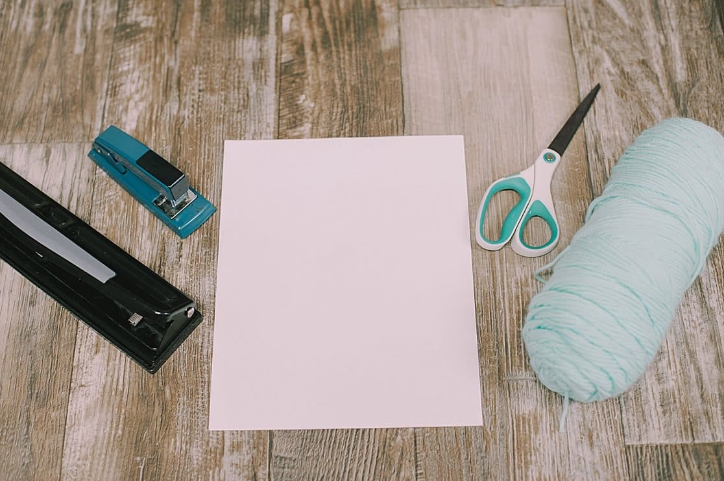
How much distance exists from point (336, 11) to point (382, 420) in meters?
0.57

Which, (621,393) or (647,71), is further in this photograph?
(647,71)

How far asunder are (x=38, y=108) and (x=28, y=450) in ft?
1.46

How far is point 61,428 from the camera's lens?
2.34ft

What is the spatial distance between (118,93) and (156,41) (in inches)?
3.8

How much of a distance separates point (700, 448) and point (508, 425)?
0.20 metres

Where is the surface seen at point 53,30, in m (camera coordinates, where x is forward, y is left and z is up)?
(0.91, 0.44, 0.30)

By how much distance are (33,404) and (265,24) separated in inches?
22.6

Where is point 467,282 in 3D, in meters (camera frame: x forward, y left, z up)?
(0.76, -0.12, -0.05)

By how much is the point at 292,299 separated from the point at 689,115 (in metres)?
0.56

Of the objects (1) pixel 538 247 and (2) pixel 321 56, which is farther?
(2) pixel 321 56

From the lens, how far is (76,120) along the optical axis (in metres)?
0.86

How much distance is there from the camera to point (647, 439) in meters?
0.70

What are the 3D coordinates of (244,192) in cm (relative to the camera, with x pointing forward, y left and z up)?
(81, 15, 6)

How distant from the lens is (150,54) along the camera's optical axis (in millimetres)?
892

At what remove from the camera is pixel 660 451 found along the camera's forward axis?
0.70 meters

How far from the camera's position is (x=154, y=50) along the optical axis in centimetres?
89

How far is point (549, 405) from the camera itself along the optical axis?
716 millimetres

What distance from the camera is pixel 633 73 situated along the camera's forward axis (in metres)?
0.87

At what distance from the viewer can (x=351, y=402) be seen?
721 mm
